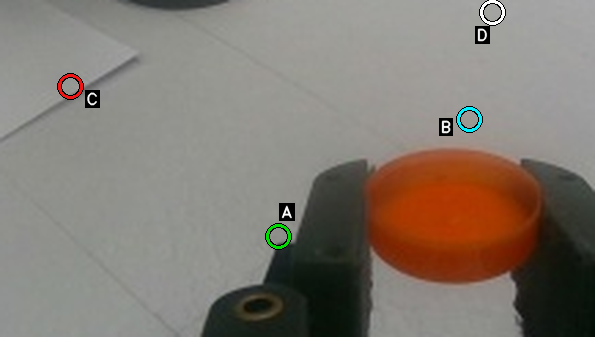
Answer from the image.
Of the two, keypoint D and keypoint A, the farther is keypoint D.
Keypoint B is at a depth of 206 mm.
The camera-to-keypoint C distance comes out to 225 mm.
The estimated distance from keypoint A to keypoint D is 149 mm.
